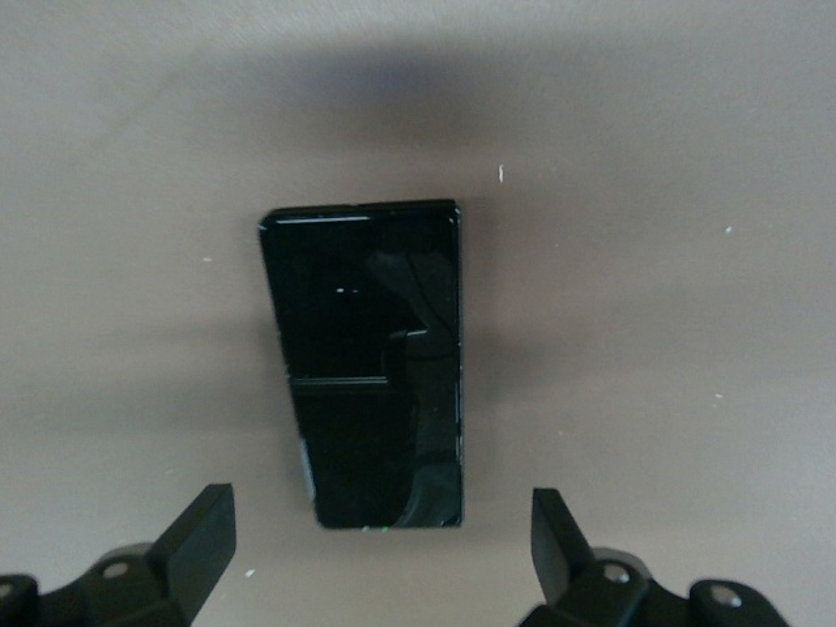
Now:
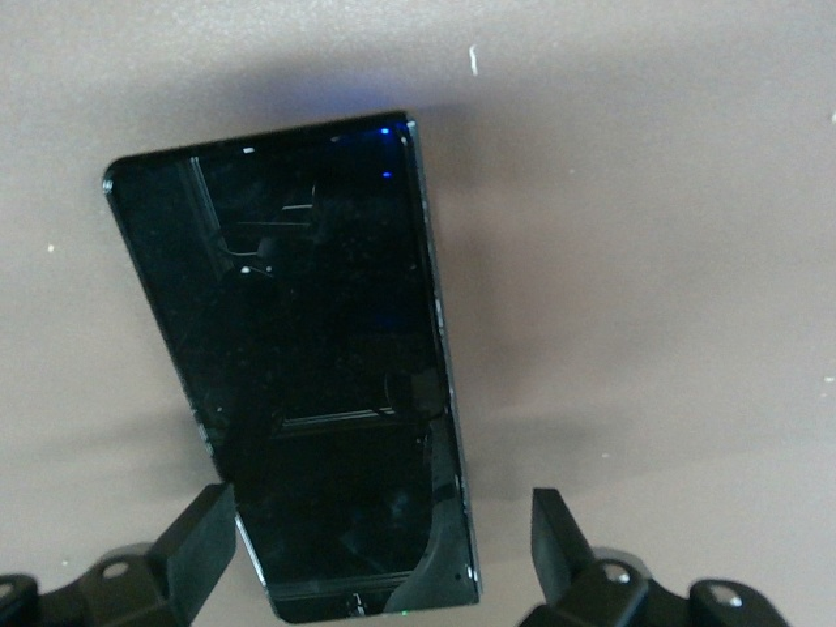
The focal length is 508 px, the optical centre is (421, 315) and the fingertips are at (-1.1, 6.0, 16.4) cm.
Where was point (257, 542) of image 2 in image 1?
[315, 468]
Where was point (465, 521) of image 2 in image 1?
[458, 473]
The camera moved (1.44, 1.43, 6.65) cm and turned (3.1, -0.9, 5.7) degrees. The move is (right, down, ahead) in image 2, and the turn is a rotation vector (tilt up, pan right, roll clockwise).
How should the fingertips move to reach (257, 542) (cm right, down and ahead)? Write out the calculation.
Same point in image 1: (315, 468)
Lens distortion: small
Without the rotation = (315, 468) rotated by (-3.1, 0.9, -5.7) degrees = (339, 508)
Disparity in x = 339 - 257 = 82 px
Pixels from centre = 339 - 421 = -82 px
Depth = (focal length * move right - pixels from centre * move ahead) / disparity = (508 * 1.44 - (-82) * 6.65) / 82 = (731.52 - (-545.3)) / 82 = 1276.82 / 82 = 15.6 cm
Right of the camera = (x - centre x) * depth / focal length = (257 - 421) * 15.6 / 508 = -5.0 cm
Down from the camera = (y - centre y) * depth / focal length = (542 - 315) * 15.6 / 508 = 7.0 cm
From the fingertips = (right, down, depth) - fingertips = (-5.0, 7.0, 15.6) - (-1.1, 6.0, 16.4) = (-3.9, 1.0, -0.8) cm
Between the fingers? maybe
